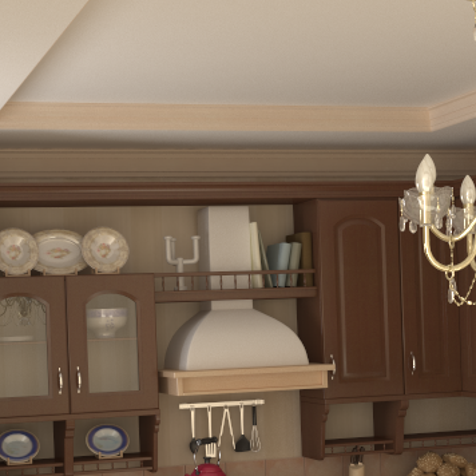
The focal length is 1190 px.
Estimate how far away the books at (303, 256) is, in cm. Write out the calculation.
Opposite edges: (298, 232), (302, 286)
Actual size ≈ 25.3 cm
Size in the image = sqrt((302 - 298)^2 + (286 - 232)^2) = 54 px
Distance from the camera = focal length * actual size / size in the image = 1190 * 25.3 / 54 = 557.5 cm
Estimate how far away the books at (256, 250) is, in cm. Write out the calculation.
Opposite edges: (254, 222), (258, 286)
Actual size ≈ 29.9 cm
Size in the image = sqrt((258 - 254)^2 + (286 - 222)^2) = 64 px
Distance from the camera = focal length * actual size / size in the image = 1190 * 29.9 / 64 = 556.0 cm
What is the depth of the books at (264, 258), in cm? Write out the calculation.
Opposite edges: (259, 225), (270, 288)
Actual size ≈ 29.6 cm
Size in the image = sqrt((270 - 259)^2 + (288 - 225)^2) = 64 px
Distance from the camera = focal length * actual size / size in the image = 1190 * 29.6 / 64 = 550.4 cm
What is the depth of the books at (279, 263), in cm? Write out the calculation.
Opposite edges: (279, 243), (279, 286)
Actual size ≈ 20.6 cm
Size in the image = 286 - 243 = 43 px
Distance from the camera = focal length * actual size / size in the image = 1190 * 20.6 / 43 = 570.1 cm
